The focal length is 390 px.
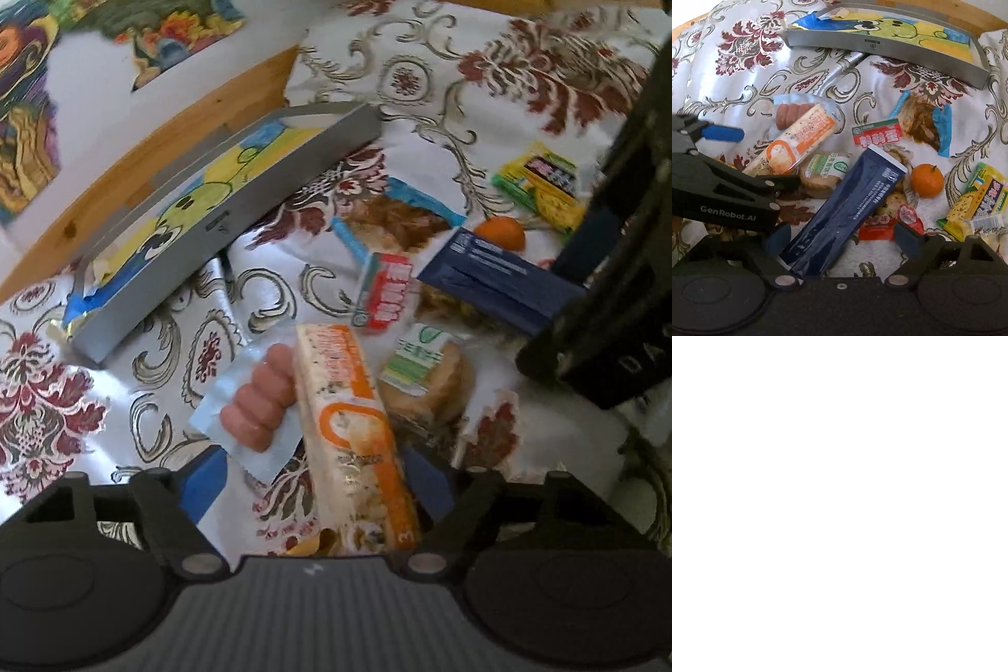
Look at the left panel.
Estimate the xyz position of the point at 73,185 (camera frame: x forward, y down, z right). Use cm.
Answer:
(46.1, -24.1, -40.2)

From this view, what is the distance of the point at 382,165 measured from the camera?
306mm

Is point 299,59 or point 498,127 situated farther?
point 299,59

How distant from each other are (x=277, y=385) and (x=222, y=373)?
0.143 feet

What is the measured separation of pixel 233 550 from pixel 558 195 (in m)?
0.294

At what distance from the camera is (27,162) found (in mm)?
403

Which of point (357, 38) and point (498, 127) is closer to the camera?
point (498, 127)

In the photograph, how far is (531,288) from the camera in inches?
6.52

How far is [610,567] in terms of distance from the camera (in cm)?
4.6

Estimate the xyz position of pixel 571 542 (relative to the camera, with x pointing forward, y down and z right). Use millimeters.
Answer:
(56, 39, 46)

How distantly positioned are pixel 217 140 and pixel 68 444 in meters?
0.460

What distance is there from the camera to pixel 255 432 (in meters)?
0.214

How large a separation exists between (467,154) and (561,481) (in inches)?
12.24

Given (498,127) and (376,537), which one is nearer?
(376,537)

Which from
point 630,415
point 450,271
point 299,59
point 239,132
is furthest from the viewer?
point 239,132

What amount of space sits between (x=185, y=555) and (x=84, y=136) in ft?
2.089

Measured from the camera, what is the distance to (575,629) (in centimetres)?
3.5

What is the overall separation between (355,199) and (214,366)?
0.171m

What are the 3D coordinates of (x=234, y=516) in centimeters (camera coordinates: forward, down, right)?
(19.8, 10.3, -5.8)

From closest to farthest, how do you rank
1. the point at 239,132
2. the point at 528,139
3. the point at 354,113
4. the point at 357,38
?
the point at 528,139 → the point at 354,113 → the point at 357,38 → the point at 239,132

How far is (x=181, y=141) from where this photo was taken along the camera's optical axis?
1.558 feet

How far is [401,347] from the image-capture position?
199 mm

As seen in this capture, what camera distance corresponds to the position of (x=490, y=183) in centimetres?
28.3
